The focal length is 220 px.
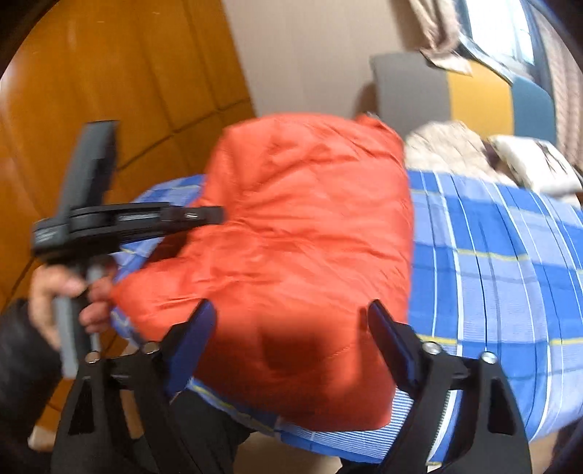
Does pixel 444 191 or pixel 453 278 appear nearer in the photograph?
pixel 453 278

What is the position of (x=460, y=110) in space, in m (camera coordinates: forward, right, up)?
(0.707, 0.810, 0.640)

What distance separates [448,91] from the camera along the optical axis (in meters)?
0.69

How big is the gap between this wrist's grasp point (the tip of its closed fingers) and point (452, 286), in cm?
29.3

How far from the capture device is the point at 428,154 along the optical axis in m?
0.74

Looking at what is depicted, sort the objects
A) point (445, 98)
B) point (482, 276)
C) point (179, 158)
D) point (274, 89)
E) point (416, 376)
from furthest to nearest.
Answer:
point (274, 89) > point (179, 158) > point (445, 98) > point (482, 276) > point (416, 376)

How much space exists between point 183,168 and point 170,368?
129.1 cm

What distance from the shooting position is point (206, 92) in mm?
1109

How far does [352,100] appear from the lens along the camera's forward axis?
3.913ft

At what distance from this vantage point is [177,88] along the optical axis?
3.021 feet

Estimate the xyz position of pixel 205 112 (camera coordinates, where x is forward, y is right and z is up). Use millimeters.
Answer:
(1157, -536, 815)

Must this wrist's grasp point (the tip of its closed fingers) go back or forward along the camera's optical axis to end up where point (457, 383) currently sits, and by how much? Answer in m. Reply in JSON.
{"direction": "back", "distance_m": 0.074}

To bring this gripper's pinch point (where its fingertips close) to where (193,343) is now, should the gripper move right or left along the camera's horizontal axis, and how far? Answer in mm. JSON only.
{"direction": "left", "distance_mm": 45}

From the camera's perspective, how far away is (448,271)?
0.30m

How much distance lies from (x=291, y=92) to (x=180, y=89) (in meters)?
0.75

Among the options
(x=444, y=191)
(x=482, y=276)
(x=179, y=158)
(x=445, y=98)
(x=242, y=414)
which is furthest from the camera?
(x=179, y=158)

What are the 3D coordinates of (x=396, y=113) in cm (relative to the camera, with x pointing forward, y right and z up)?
(87.3, 50.8, 63.1)

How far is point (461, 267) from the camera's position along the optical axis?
29.8cm

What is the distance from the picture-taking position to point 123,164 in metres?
0.80

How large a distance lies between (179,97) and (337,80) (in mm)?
964

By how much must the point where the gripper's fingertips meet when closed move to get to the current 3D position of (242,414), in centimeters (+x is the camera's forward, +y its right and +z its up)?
(9.8, -6.5, -18.7)

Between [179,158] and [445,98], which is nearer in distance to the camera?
[445,98]

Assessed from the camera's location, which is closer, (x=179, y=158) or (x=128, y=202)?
(x=128, y=202)

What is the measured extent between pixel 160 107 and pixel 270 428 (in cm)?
133.7

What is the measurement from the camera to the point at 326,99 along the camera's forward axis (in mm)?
1261

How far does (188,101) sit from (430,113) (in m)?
1.30

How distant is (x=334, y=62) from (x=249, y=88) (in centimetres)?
67.4
